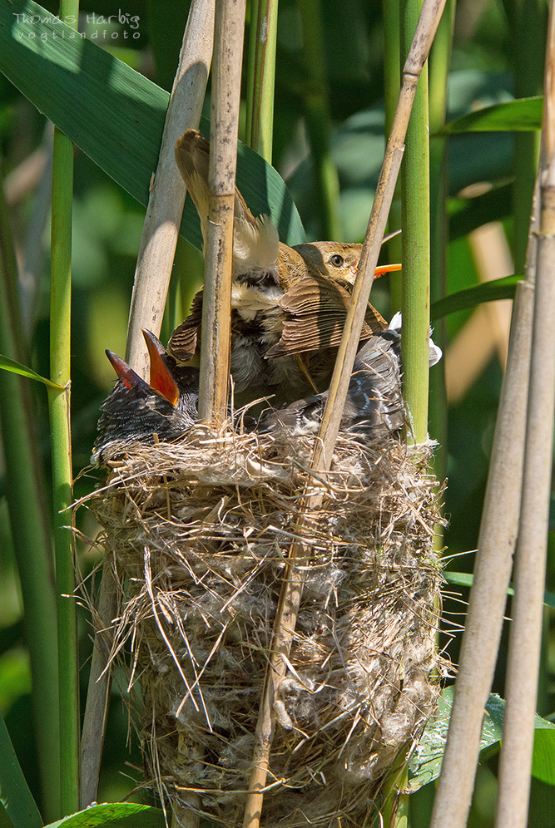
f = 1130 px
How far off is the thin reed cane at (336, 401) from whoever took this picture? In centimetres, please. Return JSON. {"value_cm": 25.0}
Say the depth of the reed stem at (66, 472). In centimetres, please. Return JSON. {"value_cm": 29.7}
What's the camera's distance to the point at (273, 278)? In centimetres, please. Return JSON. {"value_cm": 34.1}
